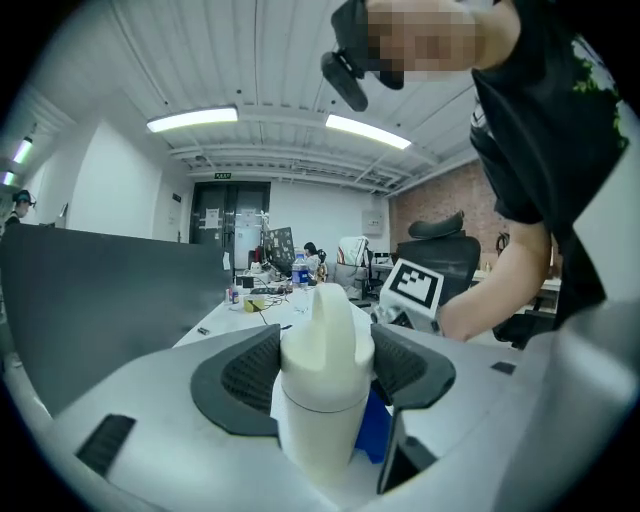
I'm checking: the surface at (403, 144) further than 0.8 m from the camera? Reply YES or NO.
YES
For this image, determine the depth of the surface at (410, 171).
approx. 2.84 m
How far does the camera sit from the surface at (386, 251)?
approx. 3.92 m
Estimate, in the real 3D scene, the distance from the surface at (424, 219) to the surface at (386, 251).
approx. 1.38 m
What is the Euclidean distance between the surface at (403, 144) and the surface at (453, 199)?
approx. 1.42 m
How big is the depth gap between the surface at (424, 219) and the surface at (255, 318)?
approx. 2.30 m
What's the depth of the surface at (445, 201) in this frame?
approx. 2.29 m
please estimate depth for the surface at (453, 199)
approx. 2.13 m
